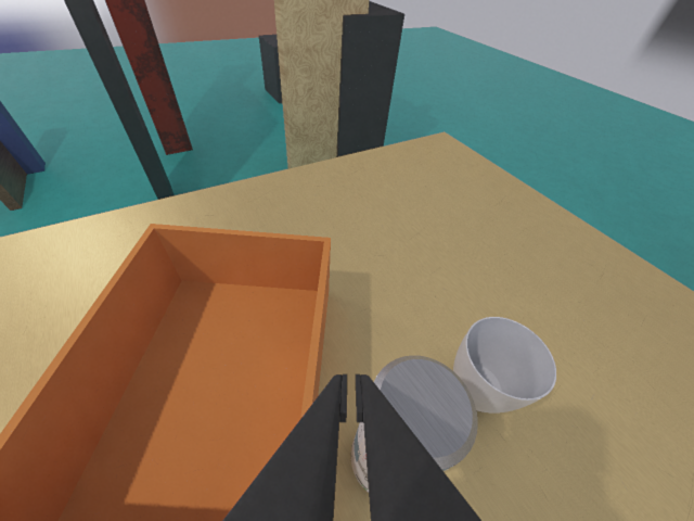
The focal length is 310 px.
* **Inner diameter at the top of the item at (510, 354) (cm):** 6.6
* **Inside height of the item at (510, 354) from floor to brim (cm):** 6.6
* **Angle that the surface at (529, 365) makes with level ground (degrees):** 83
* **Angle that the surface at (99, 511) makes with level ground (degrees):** 0
